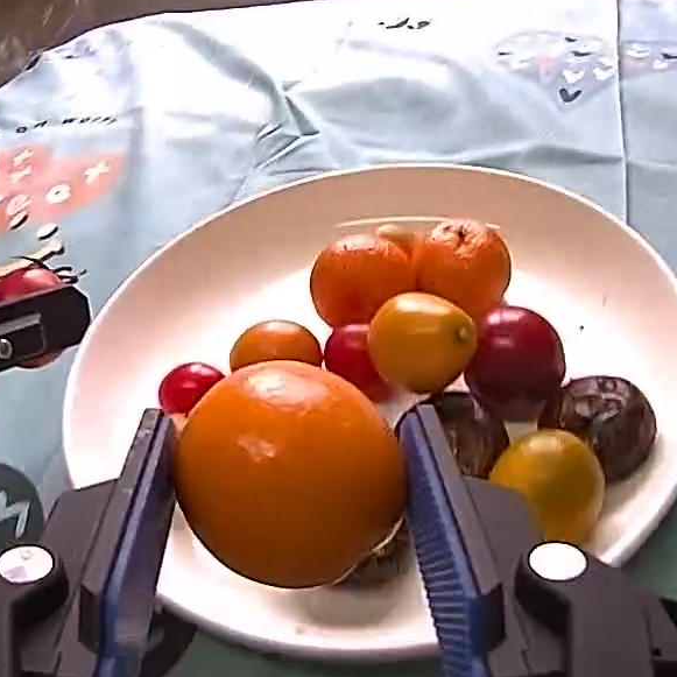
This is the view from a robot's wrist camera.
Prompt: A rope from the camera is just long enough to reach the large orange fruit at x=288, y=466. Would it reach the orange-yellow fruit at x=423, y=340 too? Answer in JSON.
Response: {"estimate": "no"}

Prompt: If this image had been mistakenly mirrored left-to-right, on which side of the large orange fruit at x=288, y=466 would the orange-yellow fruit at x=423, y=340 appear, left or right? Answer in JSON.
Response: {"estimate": "left"}

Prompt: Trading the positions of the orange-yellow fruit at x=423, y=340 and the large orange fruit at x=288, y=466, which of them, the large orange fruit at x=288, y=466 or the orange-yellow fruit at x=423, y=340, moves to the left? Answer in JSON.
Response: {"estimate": "the orange-yellow fruit"}

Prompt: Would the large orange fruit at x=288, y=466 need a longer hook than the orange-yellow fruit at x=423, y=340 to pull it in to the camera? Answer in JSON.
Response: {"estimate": "no"}

